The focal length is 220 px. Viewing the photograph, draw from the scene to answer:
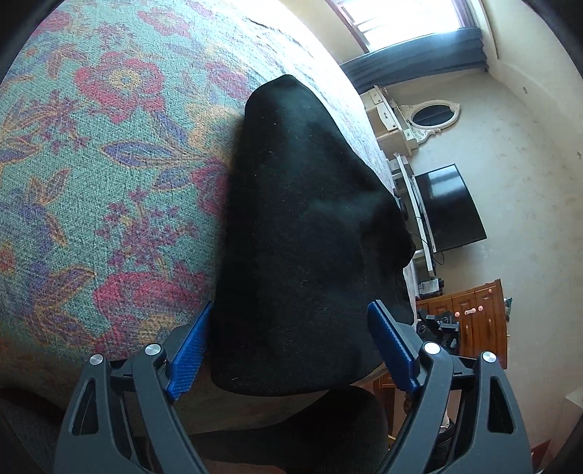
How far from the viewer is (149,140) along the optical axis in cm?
10.4

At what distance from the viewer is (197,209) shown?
0.415 ft

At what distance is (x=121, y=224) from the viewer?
85 millimetres

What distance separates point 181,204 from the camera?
0.118 metres

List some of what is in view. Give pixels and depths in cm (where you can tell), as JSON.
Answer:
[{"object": "TV", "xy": [452, 208], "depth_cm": 152.8}, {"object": "black pants", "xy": [306, 241]}, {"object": "wooden cabinet", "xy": [470, 317], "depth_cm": 107.6}, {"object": "floral bedspread", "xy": [102, 175]}, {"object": "oval mirror", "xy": [434, 117]}]

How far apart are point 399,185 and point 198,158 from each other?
2194mm

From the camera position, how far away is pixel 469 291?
1.133 meters

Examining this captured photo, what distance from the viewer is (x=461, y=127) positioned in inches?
70.97

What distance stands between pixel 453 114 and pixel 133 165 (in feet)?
10.537

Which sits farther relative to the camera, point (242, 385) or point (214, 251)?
point (214, 251)

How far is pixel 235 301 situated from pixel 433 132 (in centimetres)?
291.1

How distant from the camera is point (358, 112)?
3.022 ft

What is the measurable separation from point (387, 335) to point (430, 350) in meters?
0.024

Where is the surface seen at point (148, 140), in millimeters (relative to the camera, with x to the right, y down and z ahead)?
(-87, -62, 103)

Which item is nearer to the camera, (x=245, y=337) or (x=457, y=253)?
(x=245, y=337)

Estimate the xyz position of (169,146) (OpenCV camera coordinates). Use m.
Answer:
(-0.078, -0.062, 0.117)

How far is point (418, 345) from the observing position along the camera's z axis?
2.89 inches

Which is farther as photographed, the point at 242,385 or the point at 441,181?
the point at 441,181
